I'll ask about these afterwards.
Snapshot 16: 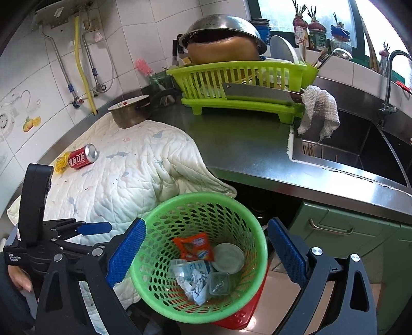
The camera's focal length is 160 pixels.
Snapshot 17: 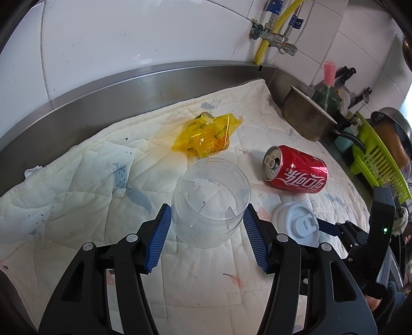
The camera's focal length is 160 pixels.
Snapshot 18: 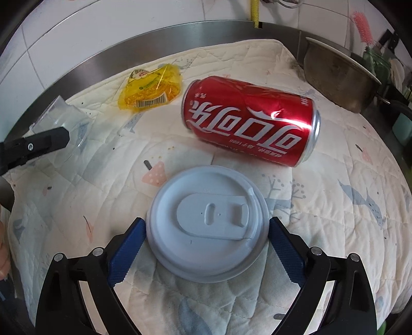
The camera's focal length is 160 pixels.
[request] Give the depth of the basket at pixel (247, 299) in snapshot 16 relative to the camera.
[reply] 18.5 centimeters
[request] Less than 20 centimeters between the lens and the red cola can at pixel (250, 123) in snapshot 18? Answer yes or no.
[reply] yes
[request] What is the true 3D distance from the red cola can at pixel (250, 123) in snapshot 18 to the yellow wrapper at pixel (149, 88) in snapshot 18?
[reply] 15.1 centimeters
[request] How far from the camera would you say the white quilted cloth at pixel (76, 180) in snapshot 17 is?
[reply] 12.1 centimeters
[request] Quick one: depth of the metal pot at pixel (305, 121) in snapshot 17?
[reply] 36.3 centimeters
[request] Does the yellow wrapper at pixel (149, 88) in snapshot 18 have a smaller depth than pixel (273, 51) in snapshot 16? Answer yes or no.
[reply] yes
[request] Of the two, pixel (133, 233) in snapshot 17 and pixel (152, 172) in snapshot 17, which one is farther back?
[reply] pixel (152, 172) in snapshot 17
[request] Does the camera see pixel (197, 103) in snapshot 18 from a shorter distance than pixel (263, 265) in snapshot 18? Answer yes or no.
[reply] no
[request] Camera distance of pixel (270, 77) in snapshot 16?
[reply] 31.6 centimeters
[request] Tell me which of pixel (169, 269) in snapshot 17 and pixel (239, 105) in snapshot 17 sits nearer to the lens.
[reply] pixel (169, 269) in snapshot 17
